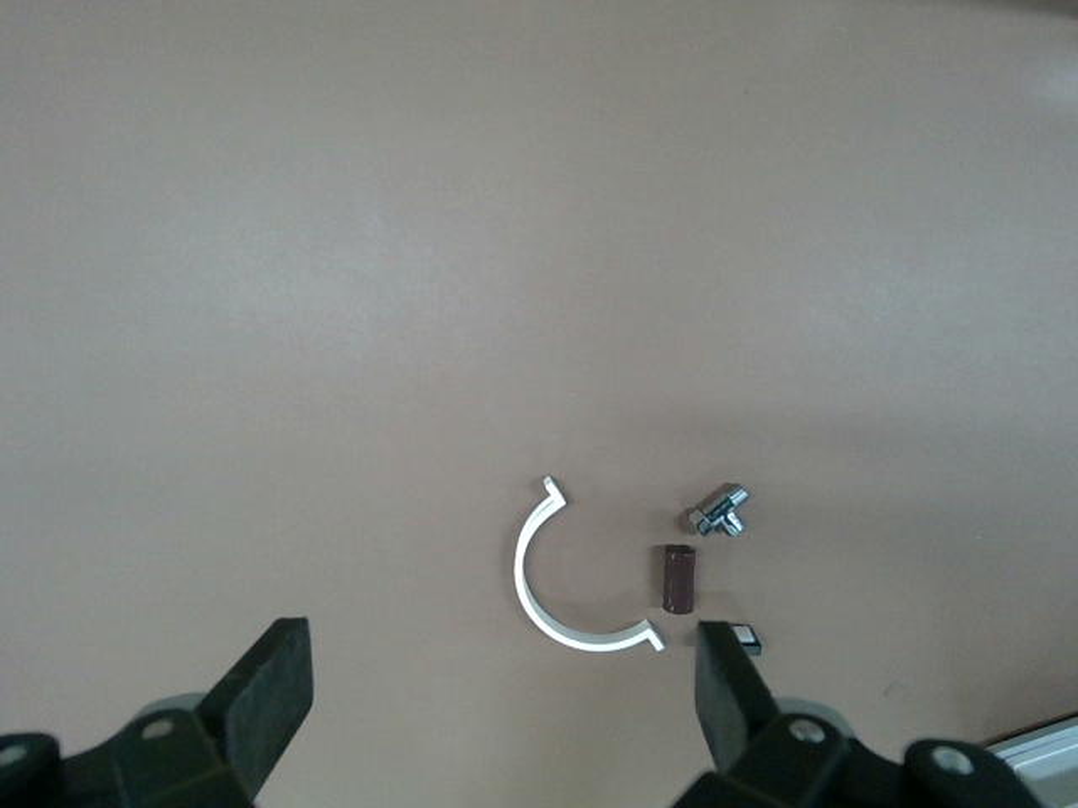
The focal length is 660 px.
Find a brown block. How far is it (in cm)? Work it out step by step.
Location: (677, 578)
Edge pixels: (678, 613), (680, 544)
Apparent size = sqrt((680 - 678)**2 + (613 - 544)**2) = 69 px
Physical size ~ 6.6 cm
Distance = focal length * physical size / apparent size = 660 * 6.6 / 69 = 63.1 cm
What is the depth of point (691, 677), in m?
0.655
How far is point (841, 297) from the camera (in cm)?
61.6
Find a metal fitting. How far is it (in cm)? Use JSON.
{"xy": [721, 509], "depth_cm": 61.8}
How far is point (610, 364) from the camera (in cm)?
62.2
